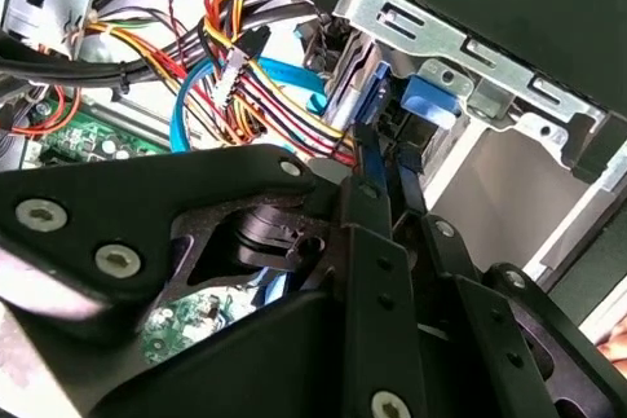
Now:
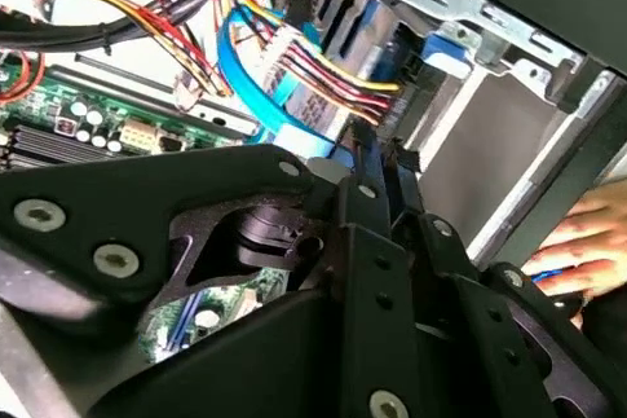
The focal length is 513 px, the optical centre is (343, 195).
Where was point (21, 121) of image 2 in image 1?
[58, 154]
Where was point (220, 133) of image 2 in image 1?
hidden
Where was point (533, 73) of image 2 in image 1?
[544, 130]
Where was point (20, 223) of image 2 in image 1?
on the gripper
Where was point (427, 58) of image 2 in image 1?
[404, 103]
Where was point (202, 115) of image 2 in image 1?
hidden
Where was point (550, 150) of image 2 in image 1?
[567, 228]
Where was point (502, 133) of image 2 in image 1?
[531, 207]
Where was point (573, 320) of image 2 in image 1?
out of view
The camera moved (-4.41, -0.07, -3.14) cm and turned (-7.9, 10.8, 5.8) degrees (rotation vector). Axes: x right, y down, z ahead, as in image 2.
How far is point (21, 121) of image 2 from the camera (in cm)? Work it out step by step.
In image 1: (58, 154)
Lens distortion: small
Corrected for the turn = (58, 154) rotated by (7.9, -10.8, -5.8) degrees = (-100, 110)
Shift in x = -100 - 21 = -121 px
Pixels from centre = -100 - 343 = -443 px
Depth = (focal length * move right - pixels from centre * move ahead) / shift = (513 * (-4.41) - (-443) * (-3.14)) / (-121) = (-2262.33 - 1391.02) / (-121) = -3653.35 / (-121) = 30.2 cm
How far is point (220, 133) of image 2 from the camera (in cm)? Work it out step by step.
In image 1: hidden, so can't triangulate
Depth by eye ~ 34.3 cm
